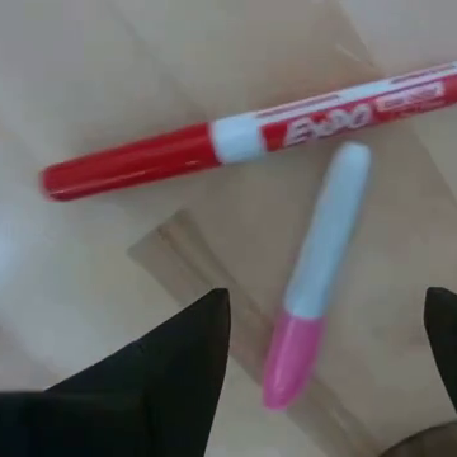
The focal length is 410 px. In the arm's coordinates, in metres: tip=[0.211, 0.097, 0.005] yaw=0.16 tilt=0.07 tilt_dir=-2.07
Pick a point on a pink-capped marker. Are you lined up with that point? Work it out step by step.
Pink-capped marker: at (319, 272)
Spot straight below the gripper: (326, 279)
Error right in the image ~ -0.002 m
Error up in the image ~ 0.002 m
Image right, in the arm's axes = (cos(yaw), sin(yaw)) = (cos(0.16), sin(0.16)) = (0.987, 0.159)
Image up, in the arm's axes = (-sin(yaw), cos(yaw)) = (-0.159, 0.987)
Move = error right * image right + error up * image up = -0.002 * (0.987, 0.159) + 0.002 * (-0.159, 0.987) = (-0.002, 0.002) m
Target = tip + move = (0.211, 0.097) + (-0.002, 0.002) = (0.209, 0.099) m
Distance to move = sqrt((-0.002)**2 + 0.002**2) = 0.003 m
Lined up (within 0.02 m)? 0.003 < 0.02, so yes
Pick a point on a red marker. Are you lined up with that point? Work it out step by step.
Red marker: at (263, 132)
Spot straight below the gripper: (326, 279)
Error right in the image ~ -0.016 m
Error up in the image ~ 0.042 m
Image right, in the arm's axes = (cos(yaw), sin(yaw)) = (cos(0.16), sin(0.16)) = (0.987, 0.159)
Image up, in the arm's axes = (-sin(yaw), cos(yaw)) = (-0.159, 0.987)
Move = error right * image right + error up * image up = -0.016 * (0.987, 0.159) + 0.042 * (-0.159, 0.987) = (-0.022, 0.039) m
Target = tip + move = (0.211, 0.097) + (-0.022, 0.039) = (0.189, 0.136) m
Distance to move = sqrt((-0.022)**2 + 0.039**2) = 0.045 m
Lined up (within 0.02 m)? 0.045 >= 0.02, so no
